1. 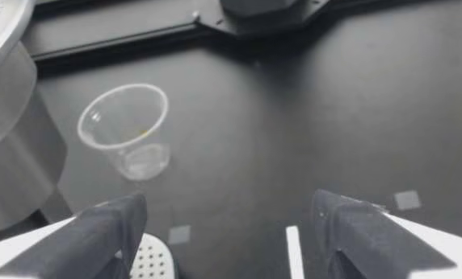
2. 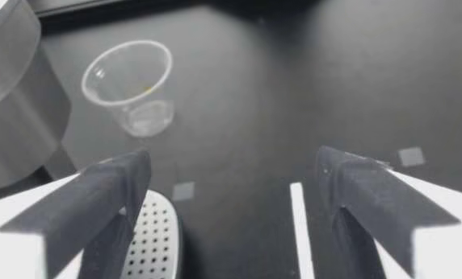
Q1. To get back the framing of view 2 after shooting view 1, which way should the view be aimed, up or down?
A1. down

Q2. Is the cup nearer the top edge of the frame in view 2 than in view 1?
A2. yes

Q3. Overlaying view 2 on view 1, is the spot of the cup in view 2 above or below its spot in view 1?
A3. above

